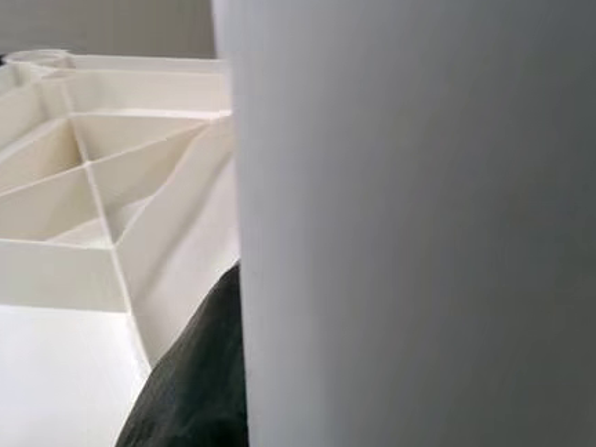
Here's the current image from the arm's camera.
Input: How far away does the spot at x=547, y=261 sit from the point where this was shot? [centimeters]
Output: 5.4 centimeters
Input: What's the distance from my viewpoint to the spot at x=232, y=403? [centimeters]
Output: 6.4 centimeters
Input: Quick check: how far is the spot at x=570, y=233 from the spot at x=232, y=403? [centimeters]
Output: 4.1 centimeters
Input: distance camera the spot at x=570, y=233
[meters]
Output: 0.052 meters
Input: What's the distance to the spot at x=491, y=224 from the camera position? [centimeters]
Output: 5.3 centimeters
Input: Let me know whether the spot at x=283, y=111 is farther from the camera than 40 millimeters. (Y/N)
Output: Y
